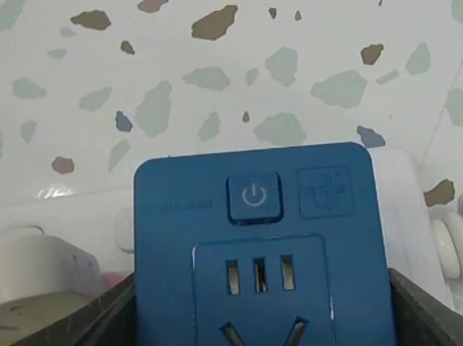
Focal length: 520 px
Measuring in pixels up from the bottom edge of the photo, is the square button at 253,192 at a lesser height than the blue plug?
no
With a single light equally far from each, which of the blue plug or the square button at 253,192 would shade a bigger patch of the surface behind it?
the blue plug
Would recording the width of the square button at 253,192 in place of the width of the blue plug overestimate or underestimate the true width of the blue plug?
underestimate
